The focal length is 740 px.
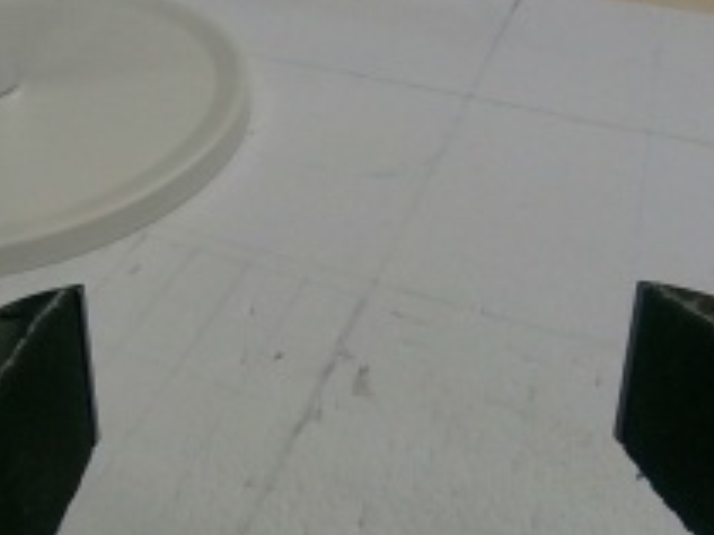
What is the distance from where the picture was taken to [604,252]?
25.1 centimetres

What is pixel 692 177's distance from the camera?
286 millimetres

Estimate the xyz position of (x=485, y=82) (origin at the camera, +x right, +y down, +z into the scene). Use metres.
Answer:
(0.055, -0.080, 0.333)

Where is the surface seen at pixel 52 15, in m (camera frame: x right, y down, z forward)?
(-0.146, -0.121, 0.343)

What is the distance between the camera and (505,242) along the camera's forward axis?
25.2cm

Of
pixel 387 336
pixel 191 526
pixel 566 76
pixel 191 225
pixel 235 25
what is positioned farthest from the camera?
pixel 235 25

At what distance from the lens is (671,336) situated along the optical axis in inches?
3.74

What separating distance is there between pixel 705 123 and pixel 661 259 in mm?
95

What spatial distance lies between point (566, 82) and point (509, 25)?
60mm

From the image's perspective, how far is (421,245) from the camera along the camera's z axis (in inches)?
9.80

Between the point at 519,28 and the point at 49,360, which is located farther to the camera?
the point at 519,28

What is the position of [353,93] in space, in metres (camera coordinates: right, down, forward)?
(-0.002, -0.075, 0.322)

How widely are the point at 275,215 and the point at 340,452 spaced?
0.10 m

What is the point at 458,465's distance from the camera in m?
0.19

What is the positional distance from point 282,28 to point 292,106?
0.07 meters

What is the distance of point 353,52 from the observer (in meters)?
0.35

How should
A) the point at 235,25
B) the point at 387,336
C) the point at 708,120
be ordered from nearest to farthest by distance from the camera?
the point at 387,336, the point at 708,120, the point at 235,25

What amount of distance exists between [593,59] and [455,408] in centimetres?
21.8

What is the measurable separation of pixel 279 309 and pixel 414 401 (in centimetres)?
5.1

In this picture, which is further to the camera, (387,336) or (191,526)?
(387,336)

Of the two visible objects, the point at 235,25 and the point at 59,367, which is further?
the point at 235,25

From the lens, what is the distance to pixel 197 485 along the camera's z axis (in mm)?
176

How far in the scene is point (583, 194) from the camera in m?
0.28
